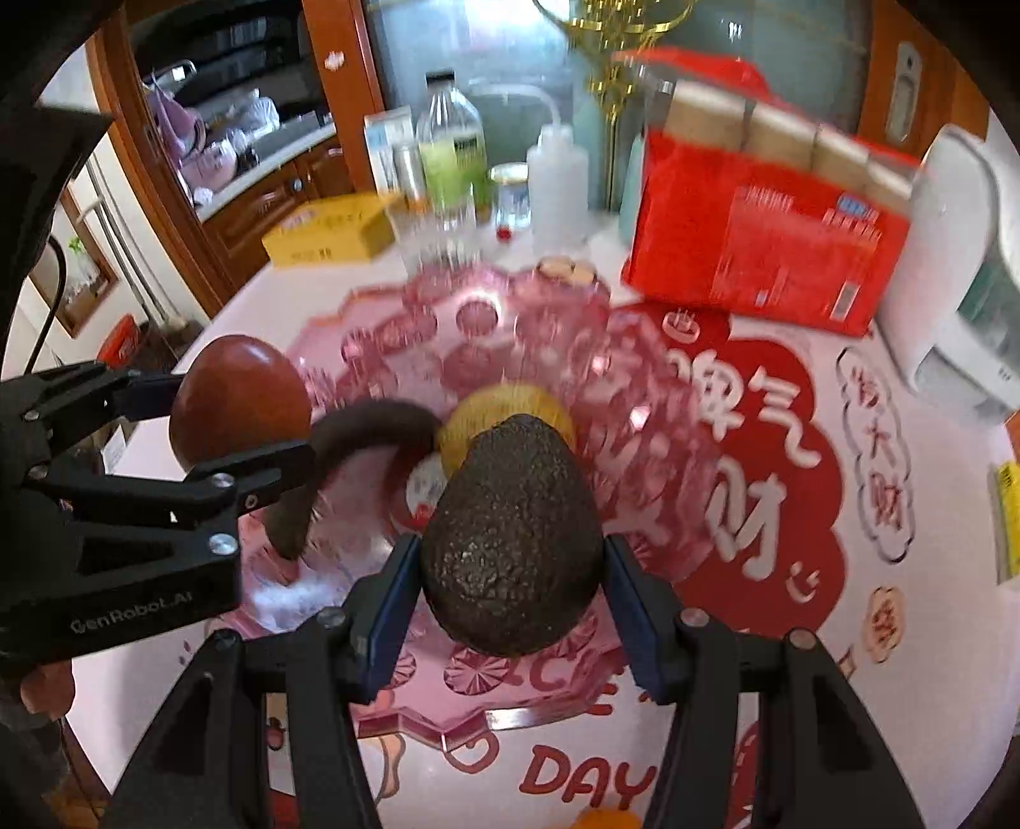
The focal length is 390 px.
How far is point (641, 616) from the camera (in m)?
0.08
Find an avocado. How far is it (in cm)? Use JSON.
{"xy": [511, 542], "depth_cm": 10.2}
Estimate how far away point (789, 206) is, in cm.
20.2
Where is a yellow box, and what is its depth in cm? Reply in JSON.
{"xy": [349, 228], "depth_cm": 36.1}
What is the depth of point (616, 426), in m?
0.22
